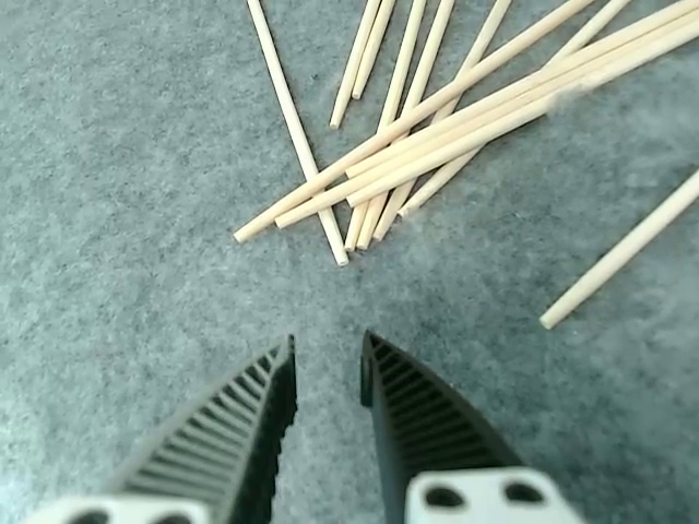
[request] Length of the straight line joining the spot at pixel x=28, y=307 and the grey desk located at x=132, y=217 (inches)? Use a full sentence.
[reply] The spot at pixel x=28, y=307 and the grey desk located at x=132, y=217 sit about 2.1 inches from each other.
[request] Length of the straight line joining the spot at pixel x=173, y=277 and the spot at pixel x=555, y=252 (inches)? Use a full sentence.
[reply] The spot at pixel x=173, y=277 and the spot at pixel x=555, y=252 sit about 4.9 inches from each other.
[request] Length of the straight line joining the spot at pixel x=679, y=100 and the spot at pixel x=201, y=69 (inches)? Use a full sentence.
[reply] The spot at pixel x=679, y=100 and the spot at pixel x=201, y=69 sit about 6.8 inches from each other.
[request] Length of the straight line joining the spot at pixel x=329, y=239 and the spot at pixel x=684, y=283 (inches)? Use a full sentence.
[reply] The spot at pixel x=329, y=239 and the spot at pixel x=684, y=283 sit about 3.9 inches from each other.
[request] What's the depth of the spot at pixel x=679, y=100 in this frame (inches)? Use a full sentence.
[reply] The estimated depth of the spot at pixel x=679, y=100 from the camera is 6.0 inches.
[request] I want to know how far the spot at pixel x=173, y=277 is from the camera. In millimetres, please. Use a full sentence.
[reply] The range from the camera to the spot at pixel x=173, y=277 is 174 millimetres.
